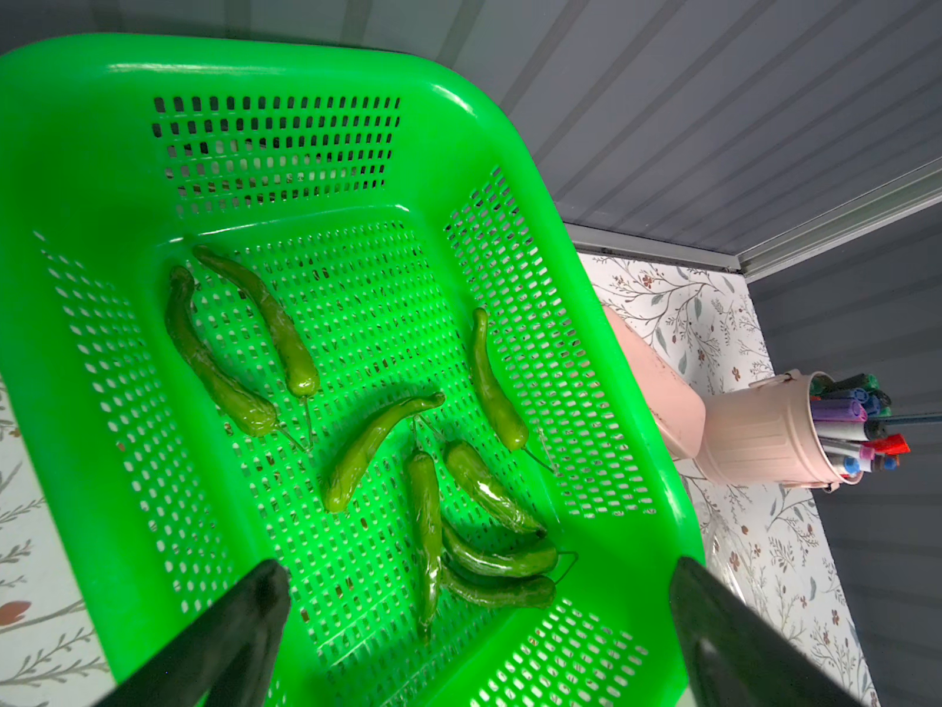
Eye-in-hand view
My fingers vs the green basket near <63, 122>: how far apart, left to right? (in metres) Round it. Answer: 0.16 metres left
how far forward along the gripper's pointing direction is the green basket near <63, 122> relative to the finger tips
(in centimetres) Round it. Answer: 11 centimetres
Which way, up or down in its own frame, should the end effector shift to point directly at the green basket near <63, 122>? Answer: up
